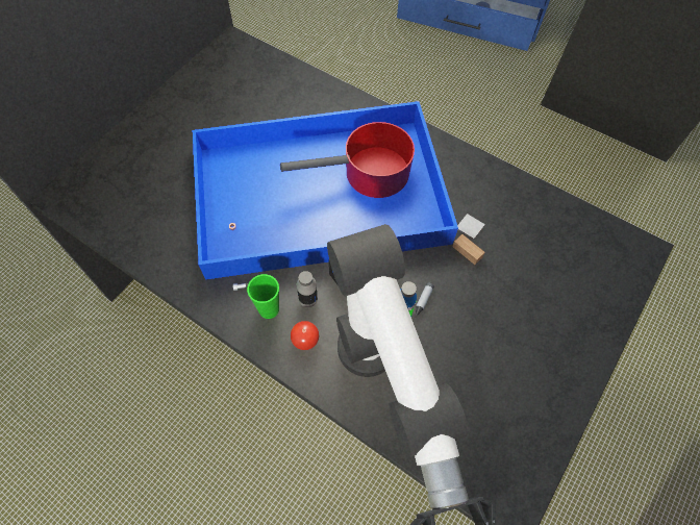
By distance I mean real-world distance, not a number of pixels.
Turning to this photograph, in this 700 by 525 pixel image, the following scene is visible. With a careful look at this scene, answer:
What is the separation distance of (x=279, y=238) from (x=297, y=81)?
20.93 inches

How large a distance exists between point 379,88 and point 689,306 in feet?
4.83

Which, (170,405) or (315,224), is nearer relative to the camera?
(315,224)

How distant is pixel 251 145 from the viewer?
149.4 centimetres

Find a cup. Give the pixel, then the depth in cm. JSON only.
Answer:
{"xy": [263, 293], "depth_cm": 124.4}

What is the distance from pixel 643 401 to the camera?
1812 mm

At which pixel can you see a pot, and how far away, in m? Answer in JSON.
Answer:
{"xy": [371, 156], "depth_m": 1.476}

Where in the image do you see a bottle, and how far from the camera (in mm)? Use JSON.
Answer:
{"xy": [306, 290], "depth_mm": 1201}

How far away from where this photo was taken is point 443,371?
47.64 inches

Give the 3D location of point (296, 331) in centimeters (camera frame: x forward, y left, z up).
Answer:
(118.9, 11.6, -14.8)

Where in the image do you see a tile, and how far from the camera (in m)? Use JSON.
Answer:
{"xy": [470, 226], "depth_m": 1.378}

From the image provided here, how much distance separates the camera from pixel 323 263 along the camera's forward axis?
133.1 cm

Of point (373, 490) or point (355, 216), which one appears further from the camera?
point (373, 490)

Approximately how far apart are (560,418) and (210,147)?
1075mm

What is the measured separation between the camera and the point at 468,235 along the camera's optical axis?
4.492ft

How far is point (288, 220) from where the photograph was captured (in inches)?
54.43

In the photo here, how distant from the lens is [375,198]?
141.8 centimetres

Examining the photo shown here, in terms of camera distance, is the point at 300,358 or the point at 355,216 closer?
the point at 300,358

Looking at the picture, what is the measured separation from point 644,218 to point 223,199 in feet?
5.29

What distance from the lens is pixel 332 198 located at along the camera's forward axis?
1416mm

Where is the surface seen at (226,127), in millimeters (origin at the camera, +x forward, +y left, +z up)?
(1429, 321, 351)
